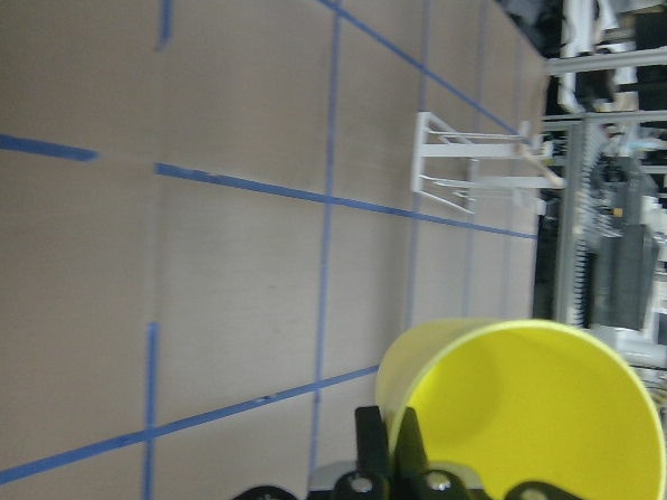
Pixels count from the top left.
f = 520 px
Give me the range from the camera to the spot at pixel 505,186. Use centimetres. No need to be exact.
Roughly 95 cm from the viewpoint.
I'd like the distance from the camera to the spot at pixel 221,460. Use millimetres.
About 527 mm.
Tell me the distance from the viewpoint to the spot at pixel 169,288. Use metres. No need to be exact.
The camera is 0.46 m from the spot at pixel 169,288.
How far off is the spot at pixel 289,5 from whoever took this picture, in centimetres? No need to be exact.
About 53 cm.
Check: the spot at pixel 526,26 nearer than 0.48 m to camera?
no
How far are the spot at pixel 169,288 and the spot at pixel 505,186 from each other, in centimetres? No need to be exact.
About 69 cm apart.
